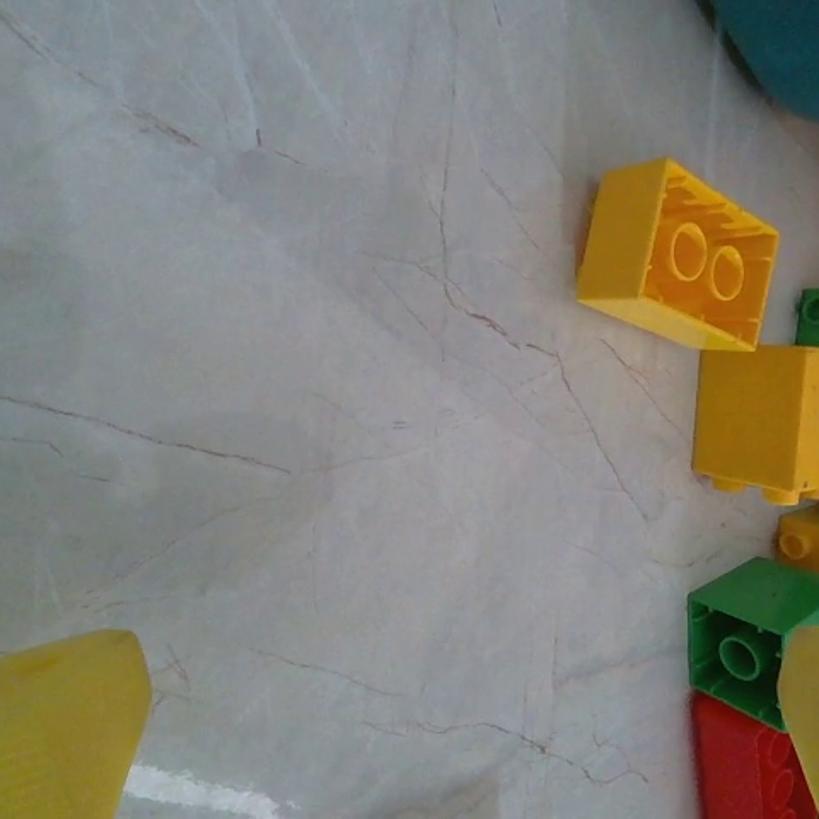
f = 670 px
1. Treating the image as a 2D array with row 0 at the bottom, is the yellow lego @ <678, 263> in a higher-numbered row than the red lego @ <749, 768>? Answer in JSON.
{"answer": "yes"}
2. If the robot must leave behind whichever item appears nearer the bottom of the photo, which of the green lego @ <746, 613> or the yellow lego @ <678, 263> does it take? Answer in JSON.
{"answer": "the yellow lego"}
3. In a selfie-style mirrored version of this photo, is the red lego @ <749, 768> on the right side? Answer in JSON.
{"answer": "no"}
